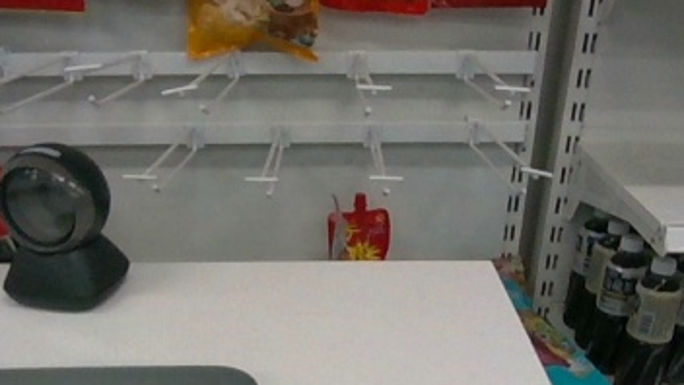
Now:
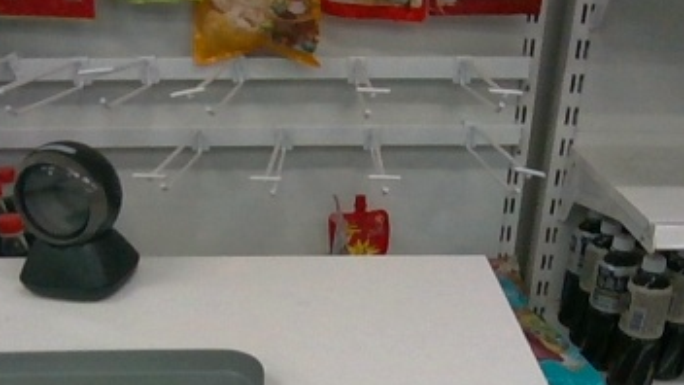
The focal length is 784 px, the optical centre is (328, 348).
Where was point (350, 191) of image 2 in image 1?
[350, 190]
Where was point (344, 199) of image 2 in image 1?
[344, 198]
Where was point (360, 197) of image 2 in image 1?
[360, 196]
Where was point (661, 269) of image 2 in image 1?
[671, 271]
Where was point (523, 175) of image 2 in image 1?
[529, 176]
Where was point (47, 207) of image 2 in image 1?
[32, 211]
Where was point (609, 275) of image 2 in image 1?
[616, 276]
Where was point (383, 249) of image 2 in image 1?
[384, 251]
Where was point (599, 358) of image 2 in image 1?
[606, 362]
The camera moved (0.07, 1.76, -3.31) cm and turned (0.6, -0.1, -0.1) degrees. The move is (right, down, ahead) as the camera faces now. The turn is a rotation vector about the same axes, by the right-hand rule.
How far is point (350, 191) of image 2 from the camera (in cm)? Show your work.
Match in image 1: (350, 190)
Lens distortion: small
Without the rotation = (350, 190) rotated by (-0.6, 0.1, 0.1) degrees = (352, 199)
Shift in y = 199 - 191 = 8 px, too small to triangulate
Depth by eye: about 123.0 cm
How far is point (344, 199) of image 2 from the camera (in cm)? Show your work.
Match in image 1: (344, 198)
Lens distortion: small
Without the rotation = (344, 198) rotated by (-0.6, 0.1, 0.1) degrees = (346, 207)
Shift in y = 207 - 199 = 8 px, too small to triangulate
Depth by eye: about 123.5 cm
